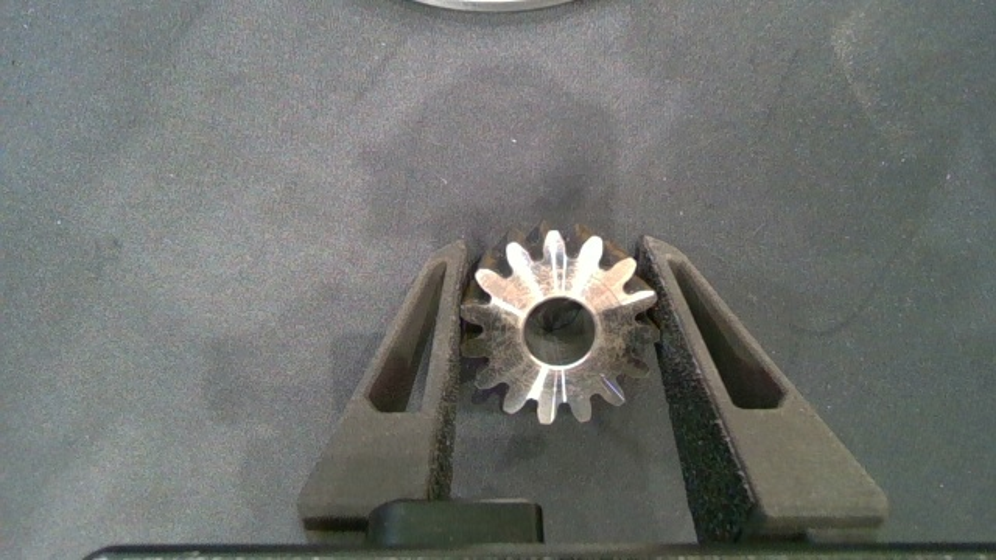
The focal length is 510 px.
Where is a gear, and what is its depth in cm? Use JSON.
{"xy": [562, 341], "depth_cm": 11.1}
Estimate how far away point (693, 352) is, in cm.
8.5
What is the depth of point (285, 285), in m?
0.127
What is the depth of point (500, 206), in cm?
12.1
